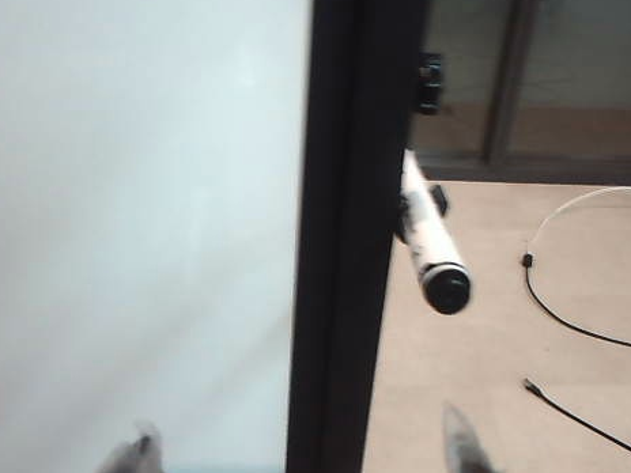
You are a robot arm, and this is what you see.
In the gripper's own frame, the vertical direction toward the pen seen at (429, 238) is down.
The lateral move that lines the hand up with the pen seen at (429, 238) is 0.030 meters to the right.
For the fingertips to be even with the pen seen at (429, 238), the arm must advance 0.111 meters.
